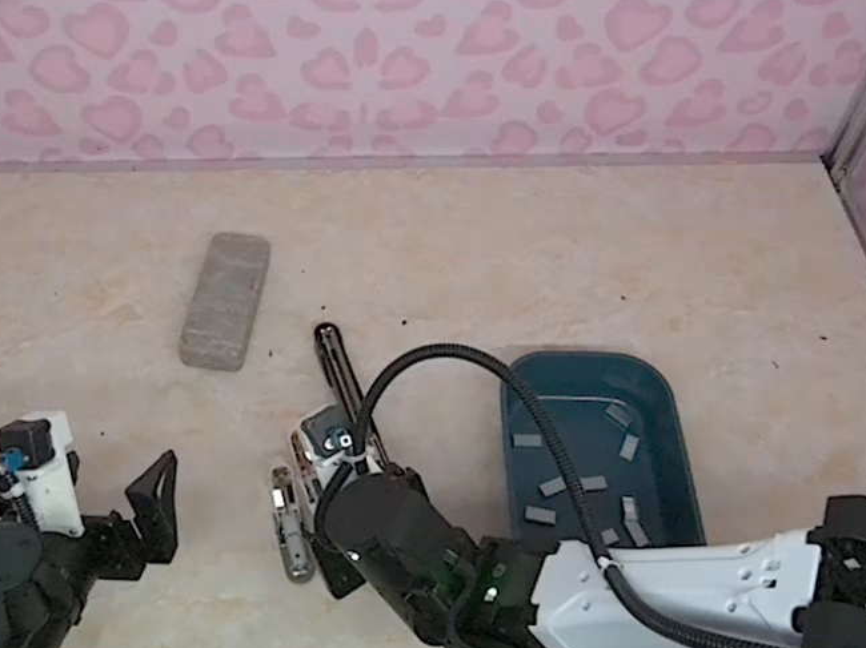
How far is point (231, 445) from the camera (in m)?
0.991
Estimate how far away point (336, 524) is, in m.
0.661
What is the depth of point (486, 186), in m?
1.224
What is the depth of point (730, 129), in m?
1.240
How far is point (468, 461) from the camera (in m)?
0.977
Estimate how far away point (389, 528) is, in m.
0.632
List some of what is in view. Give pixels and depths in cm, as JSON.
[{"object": "grey stone block", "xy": [221, 324], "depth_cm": 104.6}]
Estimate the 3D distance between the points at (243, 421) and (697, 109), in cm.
67.5
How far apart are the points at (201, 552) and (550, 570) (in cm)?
40.2
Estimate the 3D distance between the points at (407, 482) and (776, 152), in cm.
77.6
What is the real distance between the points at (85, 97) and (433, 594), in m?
0.771
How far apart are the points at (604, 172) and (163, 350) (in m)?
0.581
